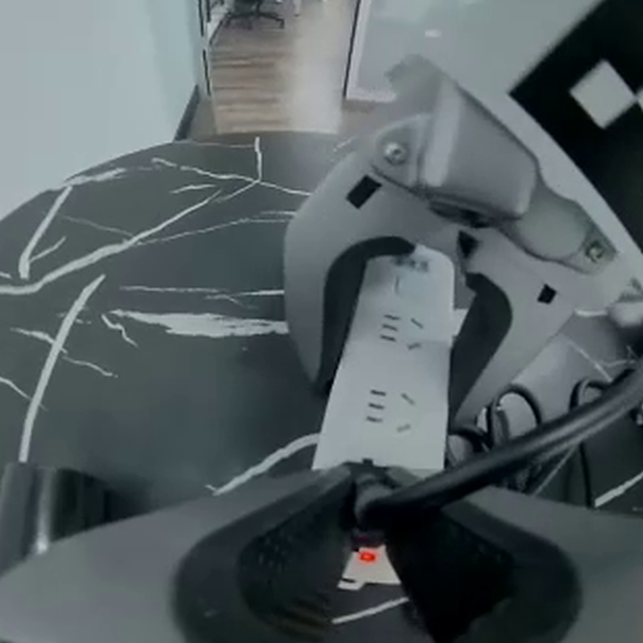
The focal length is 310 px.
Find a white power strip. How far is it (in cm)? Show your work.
Pixel: (390, 349)
Edge pixels: (344, 354), (449, 367)
Apparent span = √((449 − 344)² + (367 − 354)²) = 106 px
Physical span ≈ 5.2 cm
Distance = focal length × physical span ÷ apparent span = 310 × 5.2 ÷ 106 = 15.2 cm
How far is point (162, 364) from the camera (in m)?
0.152
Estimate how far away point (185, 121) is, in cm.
134.7
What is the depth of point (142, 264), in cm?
18.0
